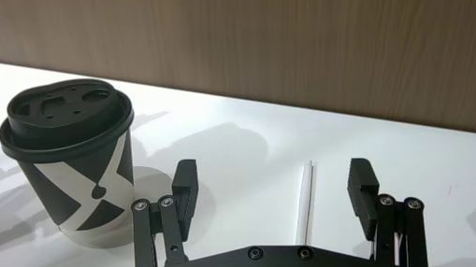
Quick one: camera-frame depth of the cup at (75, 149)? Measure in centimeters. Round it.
23 centimeters
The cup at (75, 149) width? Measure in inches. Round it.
3 inches
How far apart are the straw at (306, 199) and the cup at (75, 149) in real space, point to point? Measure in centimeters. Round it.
19 centimeters
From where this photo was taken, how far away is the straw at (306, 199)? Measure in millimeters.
320 millimeters
